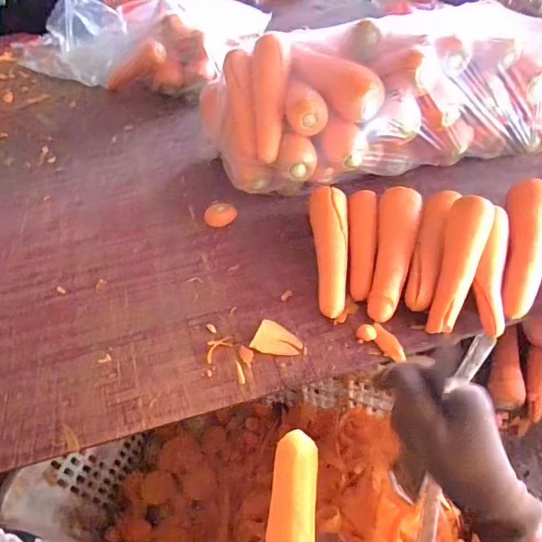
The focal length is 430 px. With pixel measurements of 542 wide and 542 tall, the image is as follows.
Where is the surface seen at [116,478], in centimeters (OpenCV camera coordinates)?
(-27.1, 36.7, 74.4)

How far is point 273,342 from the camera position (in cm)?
53.9

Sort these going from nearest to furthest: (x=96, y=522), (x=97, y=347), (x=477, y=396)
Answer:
1. (x=477, y=396)
2. (x=97, y=347)
3. (x=96, y=522)

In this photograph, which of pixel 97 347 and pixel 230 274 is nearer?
pixel 97 347

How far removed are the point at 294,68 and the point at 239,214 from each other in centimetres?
22.9

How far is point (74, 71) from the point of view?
1071 millimetres

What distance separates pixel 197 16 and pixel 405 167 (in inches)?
22.25

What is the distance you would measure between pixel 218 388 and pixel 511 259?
422mm

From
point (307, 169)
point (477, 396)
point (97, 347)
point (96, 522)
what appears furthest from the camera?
point (96, 522)

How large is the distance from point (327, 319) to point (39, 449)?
369 mm

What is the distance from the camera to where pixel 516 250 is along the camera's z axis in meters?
0.574

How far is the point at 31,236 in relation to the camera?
71.7 centimetres

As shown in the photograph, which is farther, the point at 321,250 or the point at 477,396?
the point at 321,250

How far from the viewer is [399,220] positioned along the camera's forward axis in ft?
2.015

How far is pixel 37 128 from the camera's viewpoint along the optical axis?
0.936 m

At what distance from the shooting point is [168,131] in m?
0.891

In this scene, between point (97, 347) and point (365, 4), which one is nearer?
point (97, 347)

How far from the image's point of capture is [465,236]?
553 mm

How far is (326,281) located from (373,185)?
0.870 feet

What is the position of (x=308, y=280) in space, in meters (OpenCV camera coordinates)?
(0.054, 0.015, 0.611)

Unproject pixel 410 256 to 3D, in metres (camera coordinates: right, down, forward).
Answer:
(0.195, -0.019, 0.598)

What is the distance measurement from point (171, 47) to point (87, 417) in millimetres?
738

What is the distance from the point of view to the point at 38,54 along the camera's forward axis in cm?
114.8
